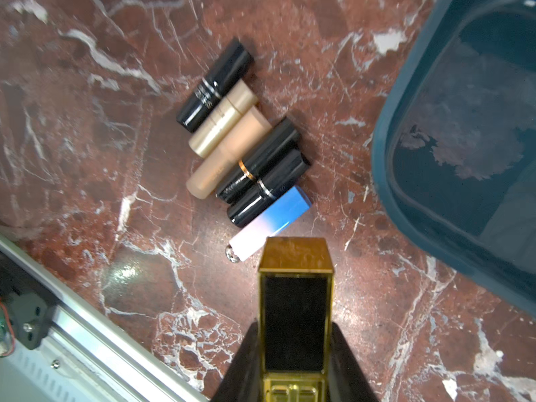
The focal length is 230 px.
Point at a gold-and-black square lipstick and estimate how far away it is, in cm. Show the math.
Location: (296, 266)
Opposite edges: (258, 319), (330, 319)
Size in pixels = 330 - 258 = 72 px
Physical size ~ 2.2 cm
Distance from the camera = focal length * physical size / size in pixels = 230 * 2.2 / 72 = 7.0 cm
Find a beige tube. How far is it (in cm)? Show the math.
Location: (253, 126)
Opposite edges: (190, 192), (263, 115)
Size in pixels = sqrt((263 - 190)**2 + (192 - 115)**2) = 106 px
Physical size ~ 8.4 cm
Distance from the camera = focal length * physical size / size in pixels = 230 * 8.4 / 106 = 18.2 cm
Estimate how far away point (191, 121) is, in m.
0.184
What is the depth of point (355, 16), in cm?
16.5
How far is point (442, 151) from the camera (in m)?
0.159
